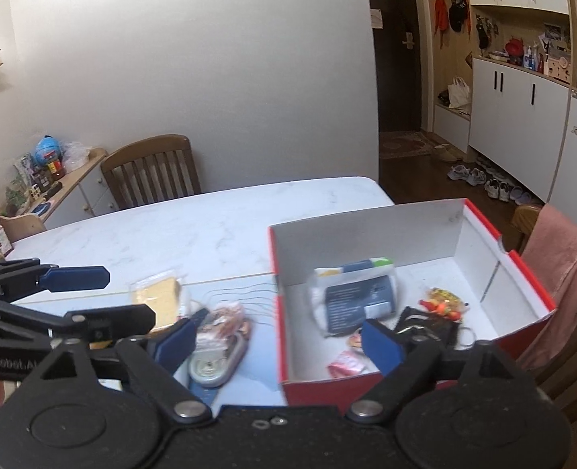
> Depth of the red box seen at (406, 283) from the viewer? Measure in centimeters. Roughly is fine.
The red box seen at (406, 283) sits 39 centimeters from the camera.
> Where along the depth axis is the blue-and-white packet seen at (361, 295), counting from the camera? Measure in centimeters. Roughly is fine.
The blue-and-white packet seen at (361, 295) sits 34 centimeters from the camera.
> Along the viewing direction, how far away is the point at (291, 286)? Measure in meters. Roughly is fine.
The point at (291, 286) sits 0.42 meters from the camera.
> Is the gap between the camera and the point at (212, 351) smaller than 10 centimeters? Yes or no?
No.
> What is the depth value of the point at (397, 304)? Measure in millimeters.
The range from the camera to the point at (397, 304) is 367 millimeters.
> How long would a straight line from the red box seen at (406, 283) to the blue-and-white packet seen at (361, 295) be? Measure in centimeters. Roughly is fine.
The distance of the red box seen at (406, 283) from the blue-and-white packet seen at (361, 295) is about 9 centimeters.
